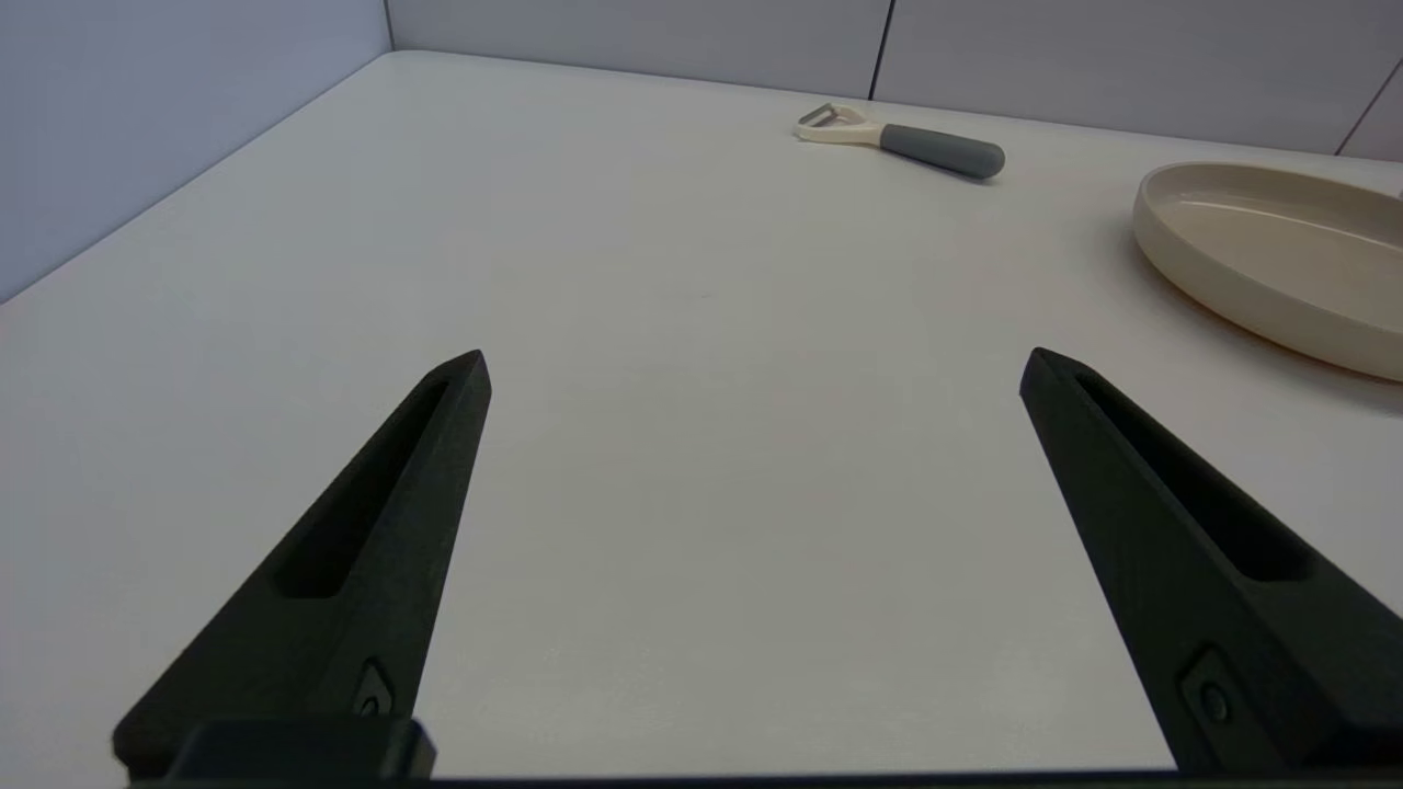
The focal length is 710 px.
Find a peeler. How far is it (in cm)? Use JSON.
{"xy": [835, 124], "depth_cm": 52.9}
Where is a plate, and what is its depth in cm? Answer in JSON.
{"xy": [1274, 242], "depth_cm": 43.2}
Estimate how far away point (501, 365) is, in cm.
28.7
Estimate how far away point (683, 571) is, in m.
0.218
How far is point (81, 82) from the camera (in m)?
0.312
